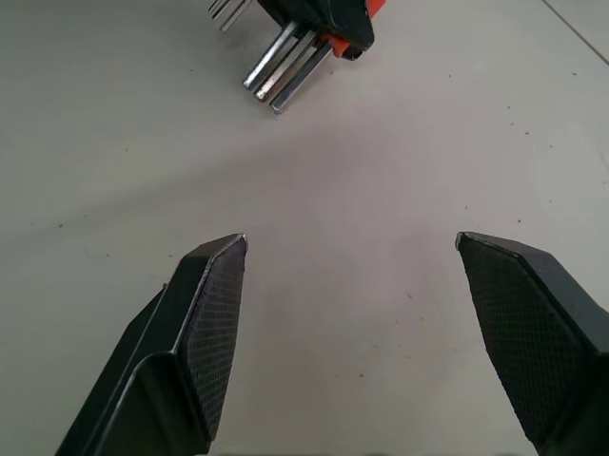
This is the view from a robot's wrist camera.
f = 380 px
Operator: Is the point at (534,359) nearer to the camera than the keys near (285,66), or the other way round?
Robot: point at (534,359)
Operator: From where this photo was taken, how far away is the point at (510,391)? Report lengths in centimeters. Leave out the unit.
Robot: 7.6
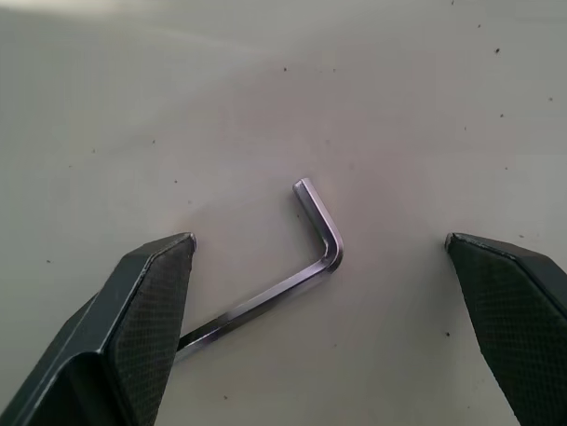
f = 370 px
Operator: From where this photo was taken, how far away is the loose hex key near (288,280)? Report lengths in centimeters. Leave out the unit.
Robot: 10.1
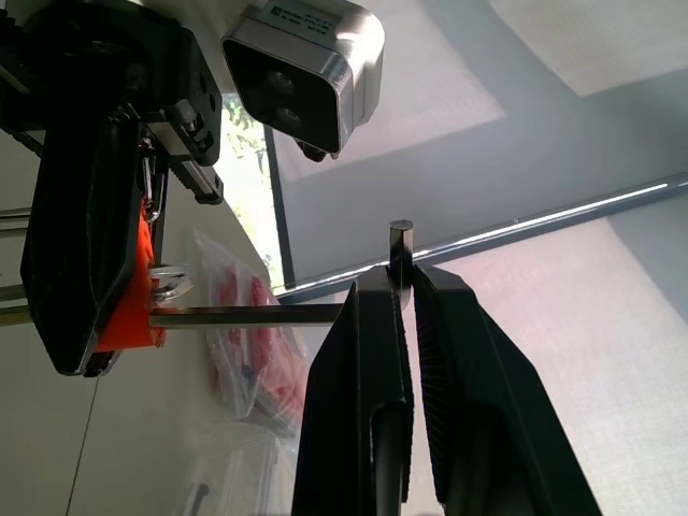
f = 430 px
Operator: From where this photo was taken, how far away is the loose hex key near (258,315)? Report lengths in centimeters. Leave out the unit.
Robot: 11.0
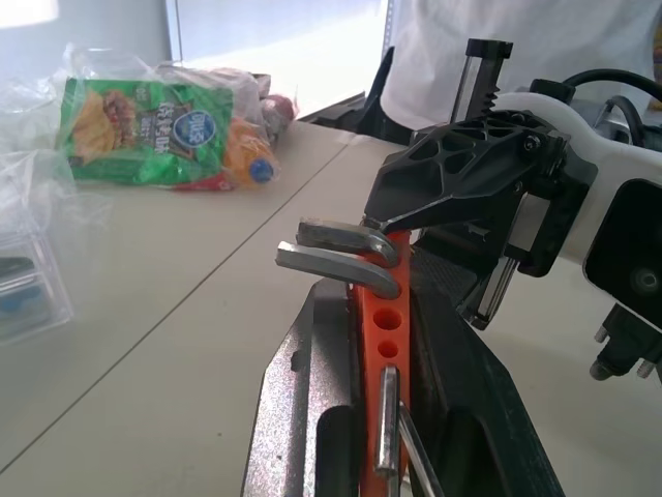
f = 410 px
Operator: From where this photo was taken, how far away is the hex key holder near (384,312)? Report lengths in centimeters. Leave out the unit.
Robot: 7.1
